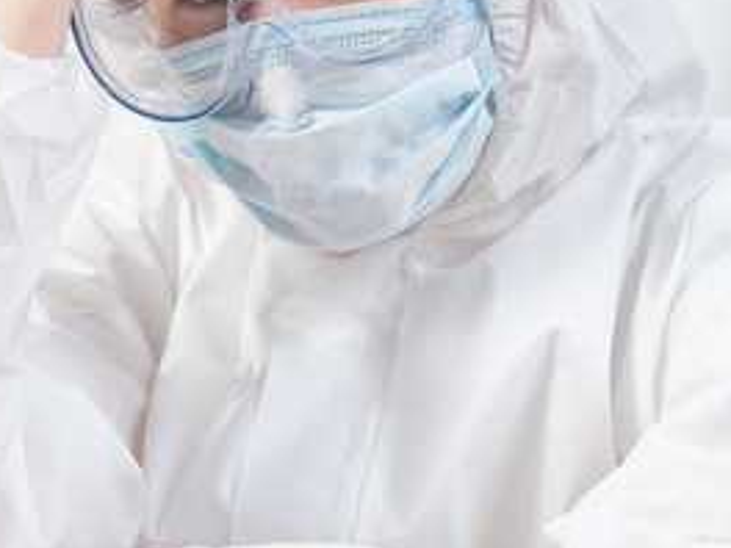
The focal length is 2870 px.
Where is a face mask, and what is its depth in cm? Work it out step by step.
Pixel: (353, 123)
Opposite edges: (184, 153), (497, 78)
Apparent span = √((497 − 184)² + (153 − 78)²) = 322 px
Real span ≈ 13.7 cm
Depth = focal length × real span / apparent span = 2870 × 13.7 / 322 = 122.1 cm
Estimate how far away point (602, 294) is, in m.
1.25
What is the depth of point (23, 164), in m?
1.18
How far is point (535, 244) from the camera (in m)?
1.27
